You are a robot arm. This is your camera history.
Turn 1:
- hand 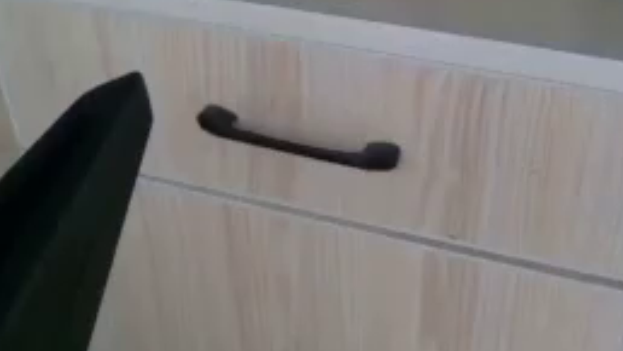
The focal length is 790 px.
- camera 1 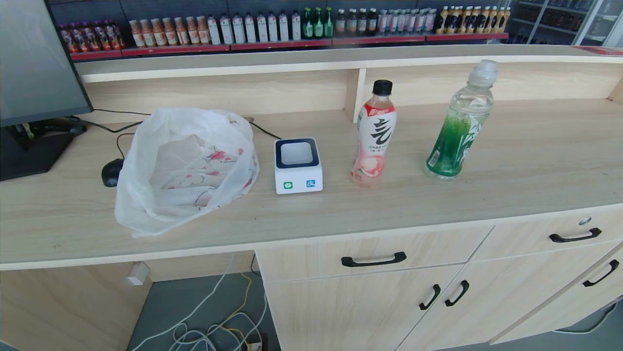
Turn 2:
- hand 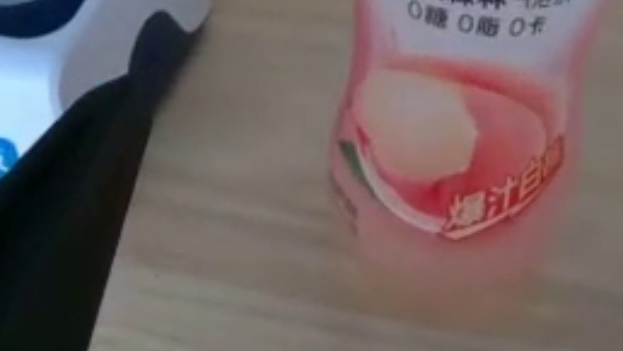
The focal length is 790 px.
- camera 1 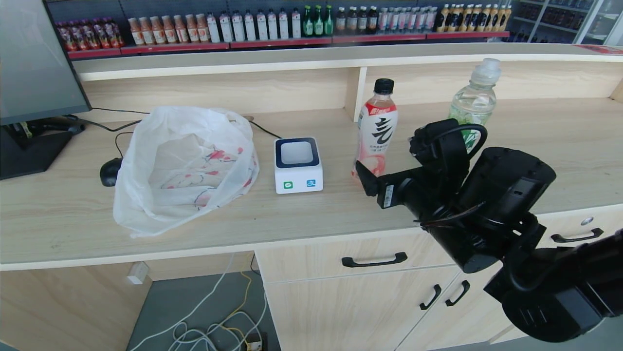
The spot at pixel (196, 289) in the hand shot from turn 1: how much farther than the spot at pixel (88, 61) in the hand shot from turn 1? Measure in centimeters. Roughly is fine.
12

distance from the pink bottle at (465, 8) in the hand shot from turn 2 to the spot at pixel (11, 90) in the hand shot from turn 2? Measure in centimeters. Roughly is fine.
12

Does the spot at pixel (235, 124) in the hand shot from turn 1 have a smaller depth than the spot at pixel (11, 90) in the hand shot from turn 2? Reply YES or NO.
NO

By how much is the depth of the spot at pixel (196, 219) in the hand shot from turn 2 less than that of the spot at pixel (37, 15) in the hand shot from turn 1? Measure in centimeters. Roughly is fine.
27

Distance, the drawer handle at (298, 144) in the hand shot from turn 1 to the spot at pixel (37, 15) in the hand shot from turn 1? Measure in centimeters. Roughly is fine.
19

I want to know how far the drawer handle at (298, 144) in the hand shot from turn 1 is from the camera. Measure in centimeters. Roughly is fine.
49

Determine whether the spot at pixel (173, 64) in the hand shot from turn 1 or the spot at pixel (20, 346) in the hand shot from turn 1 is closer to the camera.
spot at pixel (20, 346) in the hand shot from turn 1

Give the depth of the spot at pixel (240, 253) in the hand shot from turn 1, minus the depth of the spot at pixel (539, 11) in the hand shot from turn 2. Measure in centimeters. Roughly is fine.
46

